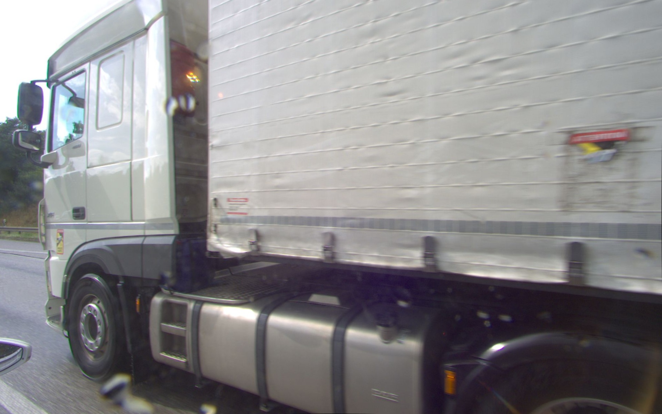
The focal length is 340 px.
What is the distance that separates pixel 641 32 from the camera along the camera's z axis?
3.53 feet

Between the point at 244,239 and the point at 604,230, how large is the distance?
1779 mm

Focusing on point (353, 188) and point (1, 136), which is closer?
point (353, 188)

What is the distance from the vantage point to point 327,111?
5.96ft

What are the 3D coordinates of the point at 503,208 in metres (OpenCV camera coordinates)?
(0.64, -0.02, 1.26)

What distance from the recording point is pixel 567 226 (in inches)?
54.1

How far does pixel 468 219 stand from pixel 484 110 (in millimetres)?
419

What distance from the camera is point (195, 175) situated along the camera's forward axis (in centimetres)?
251

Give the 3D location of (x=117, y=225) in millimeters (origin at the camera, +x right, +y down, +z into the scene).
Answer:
(-1924, 104, 3042)

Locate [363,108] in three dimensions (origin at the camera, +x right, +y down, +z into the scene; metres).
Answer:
(0.15, -0.48, 1.61)

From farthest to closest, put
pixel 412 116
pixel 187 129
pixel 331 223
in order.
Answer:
1. pixel 187 129
2. pixel 331 223
3. pixel 412 116

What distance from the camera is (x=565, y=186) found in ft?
3.89

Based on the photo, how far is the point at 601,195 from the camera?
1.19 m

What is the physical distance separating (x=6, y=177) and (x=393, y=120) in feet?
189

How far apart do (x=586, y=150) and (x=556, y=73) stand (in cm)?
29

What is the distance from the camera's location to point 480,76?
135cm

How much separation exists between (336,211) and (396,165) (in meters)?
0.39

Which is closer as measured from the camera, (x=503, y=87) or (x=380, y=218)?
(x=503, y=87)

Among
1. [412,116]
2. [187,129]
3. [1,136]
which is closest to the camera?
[412,116]

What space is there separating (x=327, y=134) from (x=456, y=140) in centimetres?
67

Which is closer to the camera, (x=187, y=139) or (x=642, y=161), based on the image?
(x=642, y=161)

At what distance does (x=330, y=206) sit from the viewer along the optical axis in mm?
1703

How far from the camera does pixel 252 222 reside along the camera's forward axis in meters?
2.01
